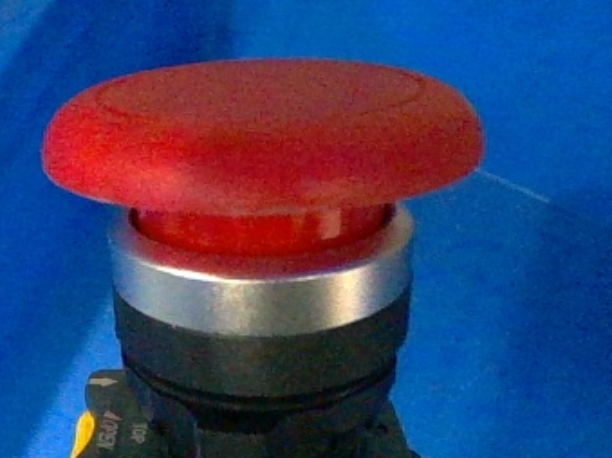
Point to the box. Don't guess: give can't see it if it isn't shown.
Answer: can't see it
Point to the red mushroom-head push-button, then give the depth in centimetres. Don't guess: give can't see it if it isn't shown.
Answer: (262, 163), 6.2 centimeters
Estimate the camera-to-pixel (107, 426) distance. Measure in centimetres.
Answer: About 8.0 centimeters.
